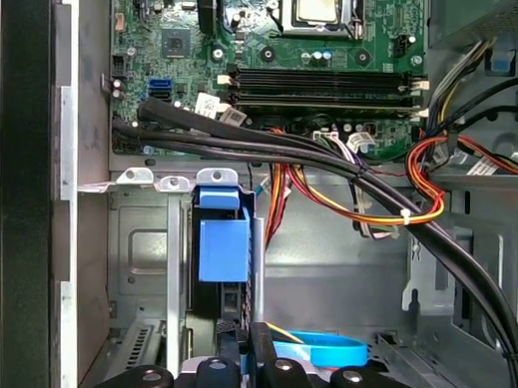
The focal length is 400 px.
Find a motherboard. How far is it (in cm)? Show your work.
Location: (275, 29)
Edge pixels: (111, 47), (424, 47)
Apparent size = 424 - 111 = 313 px
True size ≈ 24.7 cm
Depth = focal length · true size / apparent size = 400 · 24.7 / 313 = 31.6 cm
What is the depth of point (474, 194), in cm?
25.4
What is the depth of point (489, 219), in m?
0.238
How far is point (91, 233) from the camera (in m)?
0.267
